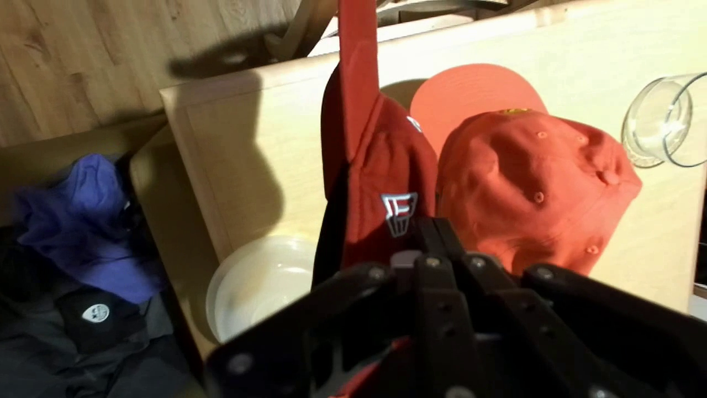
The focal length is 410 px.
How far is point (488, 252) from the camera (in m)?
0.356
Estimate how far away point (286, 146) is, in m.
0.543
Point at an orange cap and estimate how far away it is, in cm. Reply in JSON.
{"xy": [519, 171], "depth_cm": 34.8}
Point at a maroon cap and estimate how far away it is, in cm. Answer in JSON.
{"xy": [384, 162], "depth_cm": 17.6}
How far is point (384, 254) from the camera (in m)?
0.168
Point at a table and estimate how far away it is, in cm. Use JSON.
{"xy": [298, 139], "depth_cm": 54.4}
